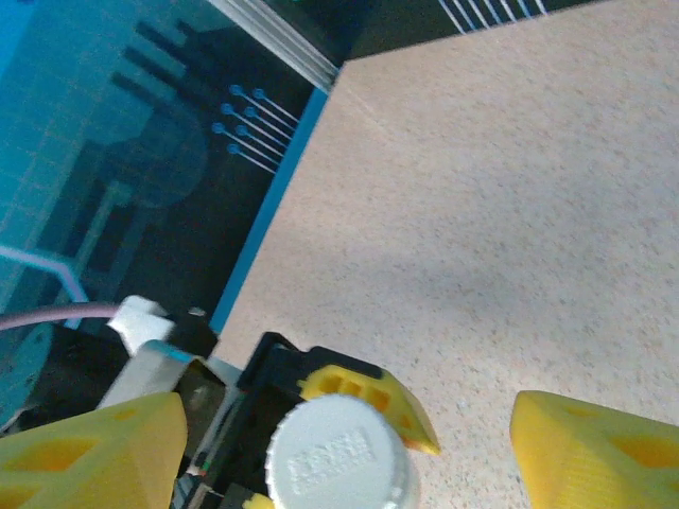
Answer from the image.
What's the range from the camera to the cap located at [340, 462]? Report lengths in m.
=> The cap located at [340, 462] has a depth from the camera of 0.123 m.
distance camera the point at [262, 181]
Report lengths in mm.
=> The distance from the camera to the point at [262, 181] is 787 mm.
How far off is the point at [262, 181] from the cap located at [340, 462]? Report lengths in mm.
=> distance from the cap located at [340, 462] to the point at [262, 181] is roughly 711 mm
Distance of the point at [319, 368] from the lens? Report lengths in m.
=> The point at [319, 368] is at a depth of 0.198 m.
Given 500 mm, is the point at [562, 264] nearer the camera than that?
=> Yes
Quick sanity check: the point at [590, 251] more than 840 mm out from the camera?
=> No
